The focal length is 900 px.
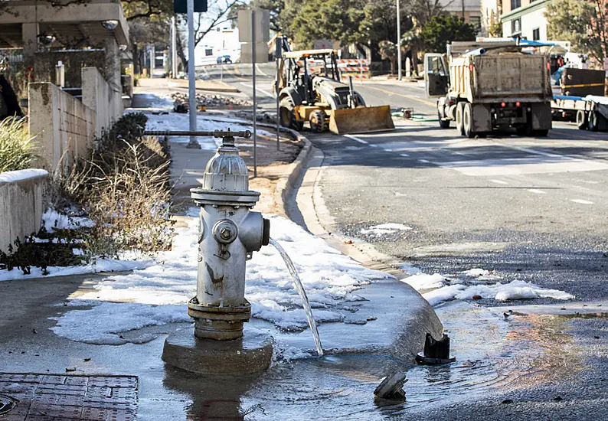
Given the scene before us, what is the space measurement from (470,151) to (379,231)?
12.3 metres

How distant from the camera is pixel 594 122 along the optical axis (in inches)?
1160

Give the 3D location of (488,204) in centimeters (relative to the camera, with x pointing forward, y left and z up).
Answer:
(1314, -271, 8)

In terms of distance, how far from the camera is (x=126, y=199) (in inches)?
364

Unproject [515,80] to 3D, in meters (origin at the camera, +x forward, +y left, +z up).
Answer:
(27.72, -6.53, 4.01)

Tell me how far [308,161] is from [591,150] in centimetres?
698

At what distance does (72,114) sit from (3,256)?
550 cm

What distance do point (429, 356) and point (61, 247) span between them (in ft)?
14.0

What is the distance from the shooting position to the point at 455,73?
30.1m

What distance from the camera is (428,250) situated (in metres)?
9.77

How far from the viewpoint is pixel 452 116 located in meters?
30.7

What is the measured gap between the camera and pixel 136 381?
443 cm

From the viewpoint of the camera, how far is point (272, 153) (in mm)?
23297

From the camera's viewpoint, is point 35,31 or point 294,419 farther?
point 35,31

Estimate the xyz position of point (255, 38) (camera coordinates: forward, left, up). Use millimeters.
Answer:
(18438, 998, 3529)

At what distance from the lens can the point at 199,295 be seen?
15.9 feet

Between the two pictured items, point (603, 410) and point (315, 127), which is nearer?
point (603, 410)

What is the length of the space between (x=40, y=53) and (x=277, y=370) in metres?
20.7

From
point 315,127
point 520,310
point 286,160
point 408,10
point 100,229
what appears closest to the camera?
point 520,310

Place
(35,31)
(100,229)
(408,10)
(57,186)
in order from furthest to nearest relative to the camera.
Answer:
(408,10), (35,31), (57,186), (100,229)

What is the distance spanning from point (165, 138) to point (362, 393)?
17446 millimetres

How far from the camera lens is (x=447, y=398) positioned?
14.6ft

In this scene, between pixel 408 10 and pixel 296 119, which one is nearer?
pixel 296 119
